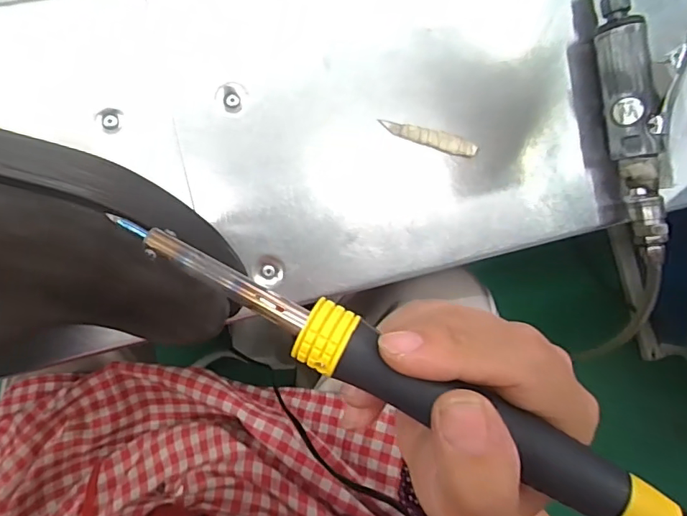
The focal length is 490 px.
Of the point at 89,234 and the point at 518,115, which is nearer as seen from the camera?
the point at 89,234

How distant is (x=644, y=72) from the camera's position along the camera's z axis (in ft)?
1.29

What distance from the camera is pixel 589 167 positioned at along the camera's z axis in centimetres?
42.7

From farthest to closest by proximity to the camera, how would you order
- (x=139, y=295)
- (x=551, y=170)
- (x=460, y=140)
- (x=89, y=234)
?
(x=551, y=170) > (x=460, y=140) > (x=139, y=295) > (x=89, y=234)

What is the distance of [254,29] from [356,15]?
0.261 ft

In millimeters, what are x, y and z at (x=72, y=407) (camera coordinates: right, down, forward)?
(-260, 141, 442)

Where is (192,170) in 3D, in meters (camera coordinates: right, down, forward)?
(-0.108, -0.062, 0.328)

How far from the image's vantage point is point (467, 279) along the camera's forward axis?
0.49 metres

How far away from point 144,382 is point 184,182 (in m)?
0.23

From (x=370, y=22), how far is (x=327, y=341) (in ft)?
0.95

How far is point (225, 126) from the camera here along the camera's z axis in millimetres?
332

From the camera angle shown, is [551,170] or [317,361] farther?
[551,170]

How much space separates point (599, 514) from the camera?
0.16m

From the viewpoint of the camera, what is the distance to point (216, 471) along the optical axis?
0.41 m

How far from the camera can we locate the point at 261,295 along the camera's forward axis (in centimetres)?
17.7

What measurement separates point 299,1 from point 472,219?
8.39 inches

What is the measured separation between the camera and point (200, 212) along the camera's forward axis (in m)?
0.33

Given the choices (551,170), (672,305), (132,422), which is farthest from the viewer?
(672,305)

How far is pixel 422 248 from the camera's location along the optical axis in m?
0.38

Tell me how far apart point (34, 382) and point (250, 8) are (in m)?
0.43

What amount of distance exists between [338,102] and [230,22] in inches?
3.92

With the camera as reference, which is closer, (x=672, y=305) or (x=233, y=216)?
(x=233, y=216)

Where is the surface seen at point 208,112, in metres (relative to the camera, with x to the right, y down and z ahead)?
(-0.098, -0.105, 0.331)
